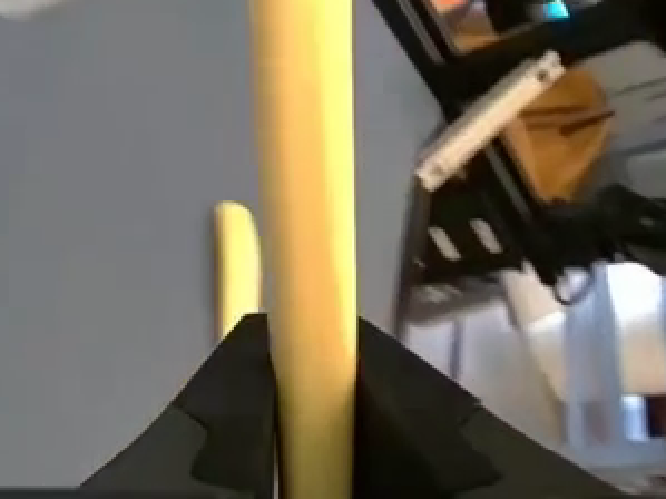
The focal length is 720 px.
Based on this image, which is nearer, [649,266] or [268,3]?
[268,3]

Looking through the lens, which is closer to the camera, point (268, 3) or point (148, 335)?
point (268, 3)

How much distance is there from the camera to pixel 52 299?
261 millimetres

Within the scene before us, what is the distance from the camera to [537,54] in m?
0.621

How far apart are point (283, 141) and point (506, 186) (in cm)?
68.9

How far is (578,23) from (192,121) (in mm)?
380

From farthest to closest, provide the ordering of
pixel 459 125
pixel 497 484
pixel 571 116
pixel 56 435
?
pixel 571 116 → pixel 459 125 → pixel 56 435 → pixel 497 484

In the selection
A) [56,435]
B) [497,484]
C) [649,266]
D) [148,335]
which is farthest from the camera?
[649,266]

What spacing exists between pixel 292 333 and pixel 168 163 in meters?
0.268

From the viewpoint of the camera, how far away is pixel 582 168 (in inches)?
55.43

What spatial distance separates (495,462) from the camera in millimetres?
66

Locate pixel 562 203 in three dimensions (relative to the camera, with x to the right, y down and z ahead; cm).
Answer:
(24.0, -5.0, 80.9)

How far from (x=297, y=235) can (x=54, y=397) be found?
0.679ft

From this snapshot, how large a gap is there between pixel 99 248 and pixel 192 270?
0.057 m

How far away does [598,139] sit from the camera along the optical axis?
1426 millimetres

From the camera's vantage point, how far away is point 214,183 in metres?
0.363

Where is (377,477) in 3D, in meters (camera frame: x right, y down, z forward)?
(0.004, 0.024, 0.079)

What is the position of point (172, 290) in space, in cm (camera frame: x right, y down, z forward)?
(-7.3, 1.8, 32.0)

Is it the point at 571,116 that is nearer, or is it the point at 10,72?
the point at 10,72

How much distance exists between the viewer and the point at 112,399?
0.908 ft

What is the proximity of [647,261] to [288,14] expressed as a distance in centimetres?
75.2

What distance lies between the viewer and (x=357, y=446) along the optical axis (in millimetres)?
85

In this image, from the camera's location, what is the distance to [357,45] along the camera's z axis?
0.549m
